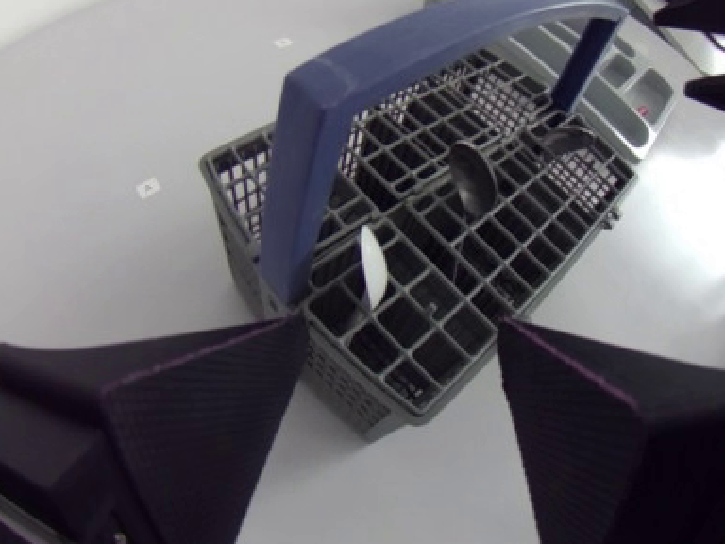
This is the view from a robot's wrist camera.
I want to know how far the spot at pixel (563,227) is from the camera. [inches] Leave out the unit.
7.6
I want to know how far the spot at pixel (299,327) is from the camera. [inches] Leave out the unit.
4.4
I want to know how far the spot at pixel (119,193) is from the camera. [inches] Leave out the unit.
11.9
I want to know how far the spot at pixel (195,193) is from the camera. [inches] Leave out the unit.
12.4
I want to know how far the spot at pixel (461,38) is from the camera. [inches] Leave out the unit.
3.8
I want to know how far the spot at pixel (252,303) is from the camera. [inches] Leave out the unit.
10.2
